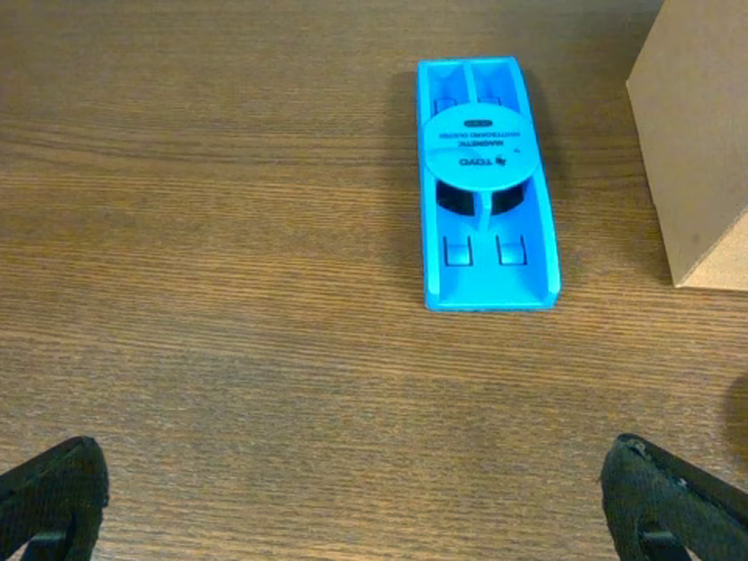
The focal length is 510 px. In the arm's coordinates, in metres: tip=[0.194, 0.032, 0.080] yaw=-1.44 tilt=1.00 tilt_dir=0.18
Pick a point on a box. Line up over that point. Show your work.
Box: pixel (744, 75)
Spot straight below the gripper: (375, 518)
Error right in the image ≈ 0.131 m
Error up in the image ≈ 0.130 m
Image right, in the arm's axes = (cos(yaw), sin(yaw)) = (cos(-1.44), sin(-1.44)) = (0.130, -0.991)
Image up, in the arm's axes = (-sin(yaw), cos(yaw)) = (0.991, 0.130)
Move = error right × image right + error up × image up = 0.131 × (0.130, -0.991) + 0.130 × (0.991, 0.130) = (0.146, -0.113) m
Target = tip + move = (0.194, 0.032) + (0.146, -0.113) = (0.340, -0.081) m
Length of the move = √(0.146² + (-0.113)²) = 0.185 m
Lined up before the move (within 0.02 m)? 0.185 ≥ 0.02, so no
